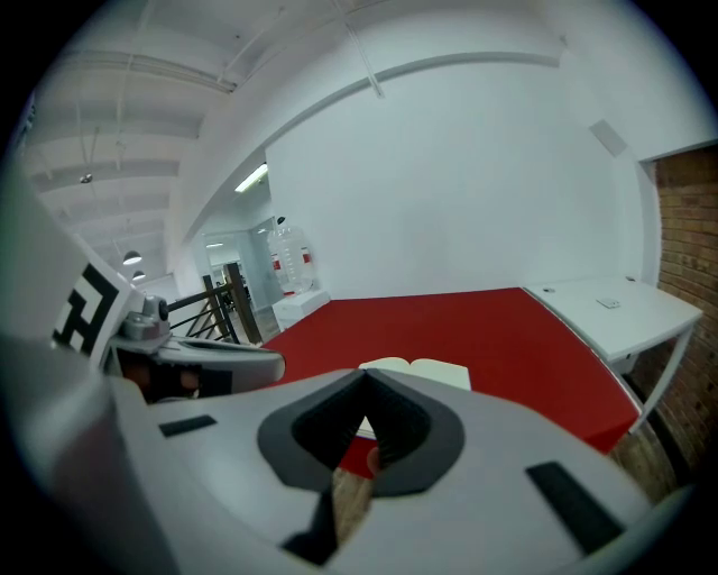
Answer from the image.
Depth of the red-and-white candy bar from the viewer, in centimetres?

I can't see the red-and-white candy bar here.

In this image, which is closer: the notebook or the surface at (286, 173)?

the notebook

